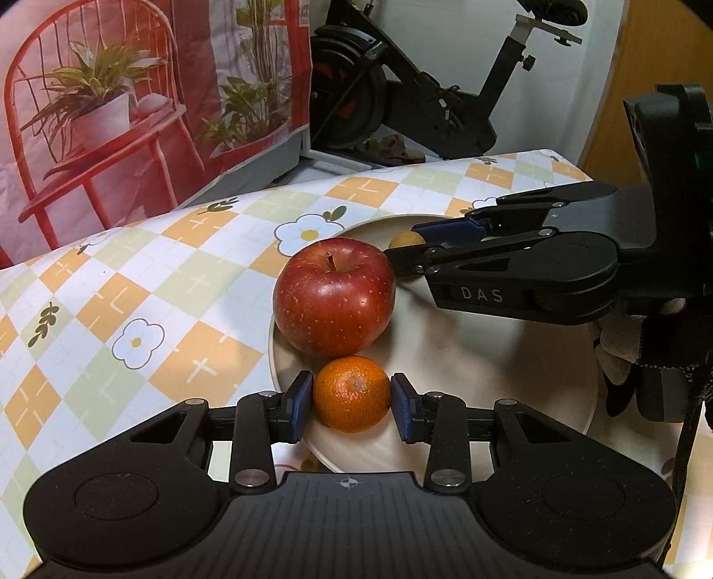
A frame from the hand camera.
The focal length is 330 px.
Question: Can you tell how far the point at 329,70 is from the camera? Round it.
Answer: About 98 centimeters.

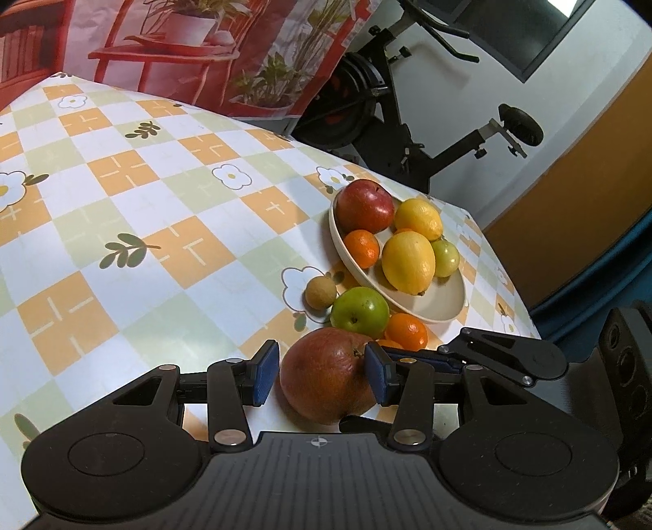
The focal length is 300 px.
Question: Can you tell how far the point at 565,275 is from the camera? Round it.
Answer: About 72 centimeters.

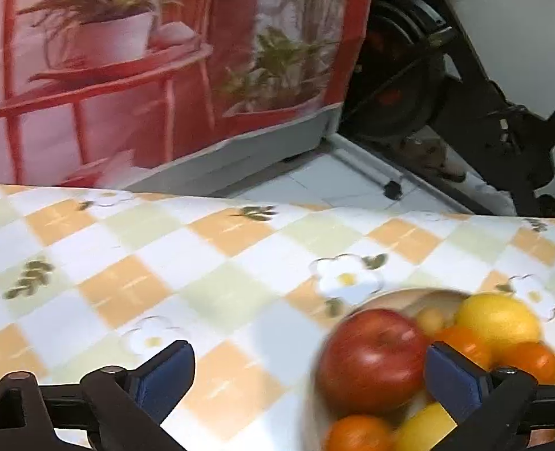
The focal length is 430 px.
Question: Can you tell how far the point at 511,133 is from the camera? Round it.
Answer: About 100 centimeters.

